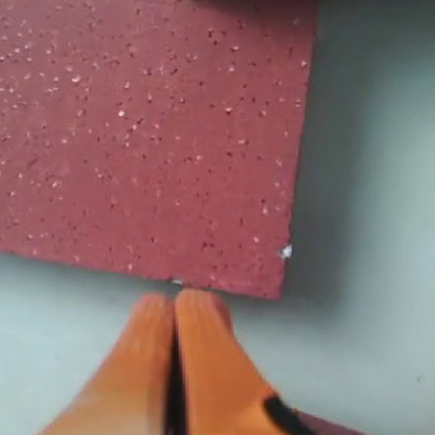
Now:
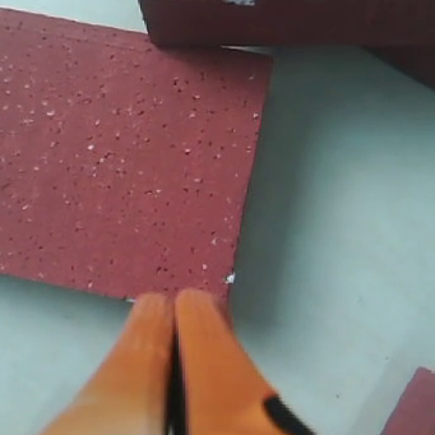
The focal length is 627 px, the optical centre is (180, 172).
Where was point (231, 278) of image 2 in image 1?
[287, 251]
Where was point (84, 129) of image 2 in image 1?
[113, 94]
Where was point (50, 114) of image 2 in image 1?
[75, 80]
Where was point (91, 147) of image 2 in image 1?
[121, 113]
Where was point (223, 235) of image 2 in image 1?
[275, 202]
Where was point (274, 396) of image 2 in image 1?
on the gripper
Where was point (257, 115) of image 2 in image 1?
[305, 64]
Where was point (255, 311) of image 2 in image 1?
[317, 287]
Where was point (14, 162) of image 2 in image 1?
[40, 136]
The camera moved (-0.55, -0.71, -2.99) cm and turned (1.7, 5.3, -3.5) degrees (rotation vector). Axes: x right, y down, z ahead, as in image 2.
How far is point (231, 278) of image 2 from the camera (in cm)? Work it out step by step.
In image 1: (287, 251)
Lens distortion: small
Without the rotation = (287, 251) rotated by (-1.7, -5.3, 3.5) degrees = (223, 274)
Shift in x = 223 - 231 = -8 px, too small to triangulate
Depth ≈ 26.4 cm
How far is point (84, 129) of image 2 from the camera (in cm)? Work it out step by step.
In image 1: (113, 94)
Lens distortion: small
Without the rotation = (113, 94) rotated by (-1.7, -5.3, 3.5) degrees = (58, 106)
Shift in x = 58 - 84 = -26 px
Pixels from centre = 58 - 180 = -122 px
Depth = (focal length × move right - pixels from centre × move ahead) / shift = (627 × (-0.55) - (-122) × (-2.99)) / (-26) = (-344.85 - 364.78) / (-26) = -709.63 / (-26) = 27.3 cm
